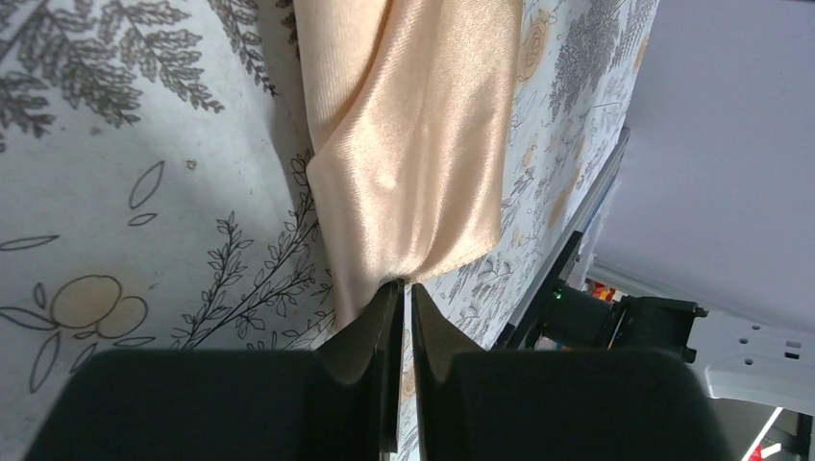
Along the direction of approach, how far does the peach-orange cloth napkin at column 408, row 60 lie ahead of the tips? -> 2.1 cm
